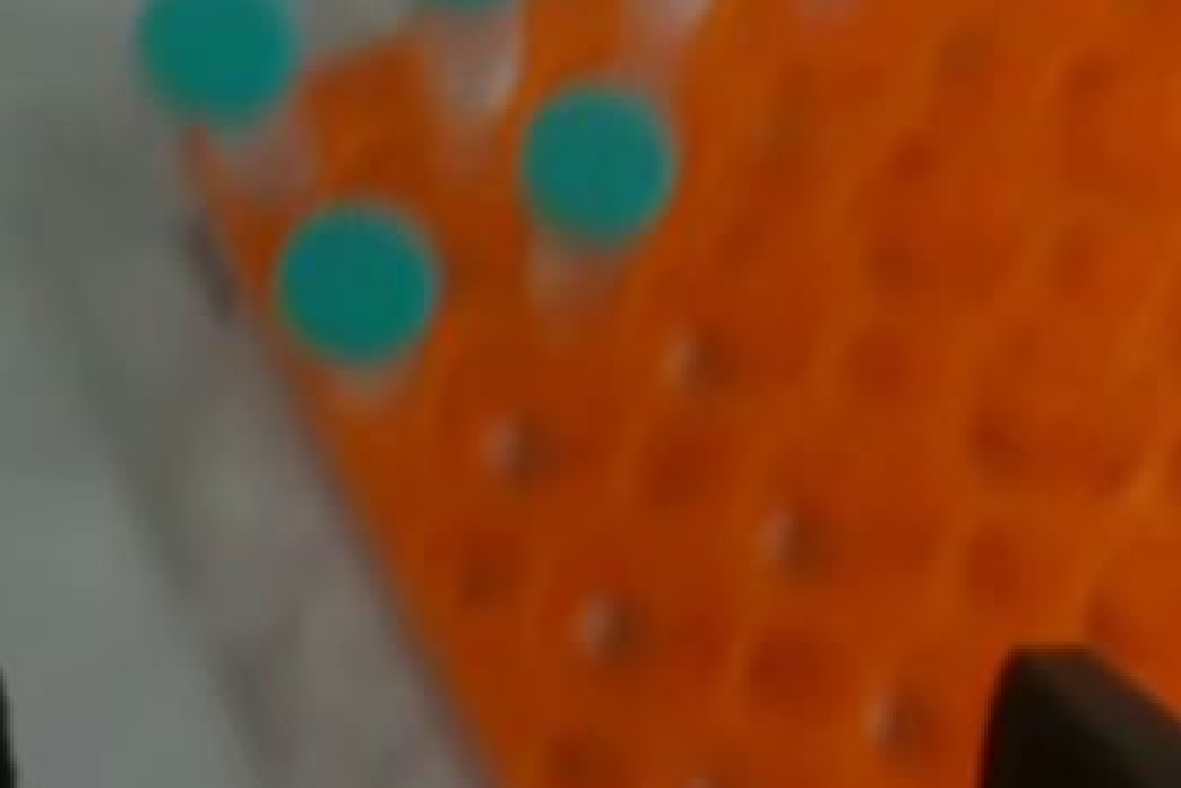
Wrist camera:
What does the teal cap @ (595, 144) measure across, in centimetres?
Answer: To grasp the teal cap @ (595, 144), the gripper must open about 2.1cm.
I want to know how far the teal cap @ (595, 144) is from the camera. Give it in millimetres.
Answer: The depth of the teal cap @ (595, 144) is 279mm.
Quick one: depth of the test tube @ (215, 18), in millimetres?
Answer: The camera sees the test tube @ (215, 18) at a depth of 274mm.
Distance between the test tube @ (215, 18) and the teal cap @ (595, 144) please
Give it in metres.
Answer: The distance separating the test tube @ (215, 18) and the teal cap @ (595, 144) is roughly 0.054m.
